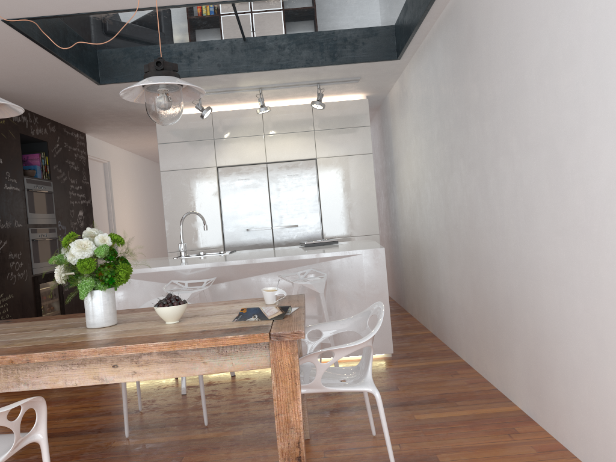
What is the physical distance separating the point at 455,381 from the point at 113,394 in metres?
2.41

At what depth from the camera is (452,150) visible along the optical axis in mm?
3783

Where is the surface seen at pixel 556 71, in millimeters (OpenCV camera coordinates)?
(1029, -662, 2211)

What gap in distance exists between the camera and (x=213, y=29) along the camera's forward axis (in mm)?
4499

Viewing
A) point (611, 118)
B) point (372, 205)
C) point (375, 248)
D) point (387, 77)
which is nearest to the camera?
point (611, 118)

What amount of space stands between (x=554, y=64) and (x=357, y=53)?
2767mm

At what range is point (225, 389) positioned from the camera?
147 inches

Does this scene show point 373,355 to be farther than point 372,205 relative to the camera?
No

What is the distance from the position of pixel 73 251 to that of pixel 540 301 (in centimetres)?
214

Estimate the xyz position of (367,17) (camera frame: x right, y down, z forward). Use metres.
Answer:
(0.50, -1.81, 4.54)

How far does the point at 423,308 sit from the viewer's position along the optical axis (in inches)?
206

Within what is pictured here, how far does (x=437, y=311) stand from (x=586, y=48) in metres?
3.02

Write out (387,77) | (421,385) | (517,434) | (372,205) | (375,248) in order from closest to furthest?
(517,434) < (421,385) < (375,248) < (387,77) < (372,205)

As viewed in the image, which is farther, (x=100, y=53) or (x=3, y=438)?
(x=100, y=53)

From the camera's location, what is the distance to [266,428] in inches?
116

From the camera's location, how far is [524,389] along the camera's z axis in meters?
2.85

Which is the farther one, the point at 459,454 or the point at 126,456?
the point at 126,456

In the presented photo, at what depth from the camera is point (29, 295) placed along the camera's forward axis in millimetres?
5180

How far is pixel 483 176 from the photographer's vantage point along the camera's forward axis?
3.20m

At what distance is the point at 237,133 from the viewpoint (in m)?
5.99

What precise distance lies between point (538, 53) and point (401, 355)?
103 inches

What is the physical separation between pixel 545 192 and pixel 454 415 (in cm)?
131

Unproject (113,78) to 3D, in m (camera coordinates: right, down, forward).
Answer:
(-1.73, -1.36, 4.75)
